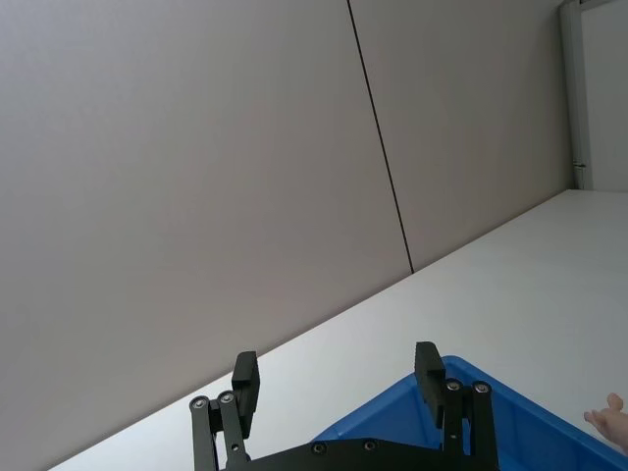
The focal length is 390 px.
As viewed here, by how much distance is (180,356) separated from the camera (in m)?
0.499

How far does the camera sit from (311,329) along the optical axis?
0.572 m

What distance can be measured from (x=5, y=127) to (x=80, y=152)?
0.068 metres

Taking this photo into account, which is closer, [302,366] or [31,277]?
[31,277]

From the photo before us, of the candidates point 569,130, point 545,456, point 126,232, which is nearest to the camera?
point 545,456

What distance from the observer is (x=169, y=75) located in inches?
17.67

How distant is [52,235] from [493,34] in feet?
2.365

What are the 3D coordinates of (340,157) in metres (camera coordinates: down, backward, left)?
(-0.105, -0.563, -0.035)

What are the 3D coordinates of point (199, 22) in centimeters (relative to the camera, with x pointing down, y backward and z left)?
(-24.7, -45.6, 13.8)

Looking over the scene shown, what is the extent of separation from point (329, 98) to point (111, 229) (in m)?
0.329

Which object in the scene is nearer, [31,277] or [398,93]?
[31,277]

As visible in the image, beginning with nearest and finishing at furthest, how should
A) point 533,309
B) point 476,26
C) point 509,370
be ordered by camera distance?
point 509,370 → point 533,309 → point 476,26

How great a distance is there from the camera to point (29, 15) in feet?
1.264

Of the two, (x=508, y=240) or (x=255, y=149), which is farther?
(x=508, y=240)

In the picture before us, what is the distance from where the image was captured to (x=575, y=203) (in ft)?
2.418

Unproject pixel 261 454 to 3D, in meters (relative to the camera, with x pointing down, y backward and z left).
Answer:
(0.224, -0.382, 0.054)

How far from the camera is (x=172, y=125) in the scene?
45.8cm

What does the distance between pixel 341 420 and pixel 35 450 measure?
1.242 ft

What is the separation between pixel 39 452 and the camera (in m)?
0.437

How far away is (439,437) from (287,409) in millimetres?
169

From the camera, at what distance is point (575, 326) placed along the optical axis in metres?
0.432

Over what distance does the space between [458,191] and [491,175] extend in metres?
0.083

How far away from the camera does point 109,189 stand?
436mm
